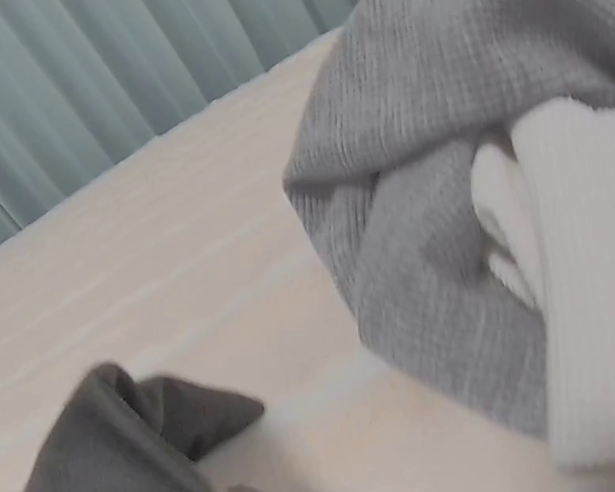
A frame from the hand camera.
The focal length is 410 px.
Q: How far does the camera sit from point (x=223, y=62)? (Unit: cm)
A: 117.2
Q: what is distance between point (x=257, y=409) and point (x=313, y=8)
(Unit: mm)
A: 1335
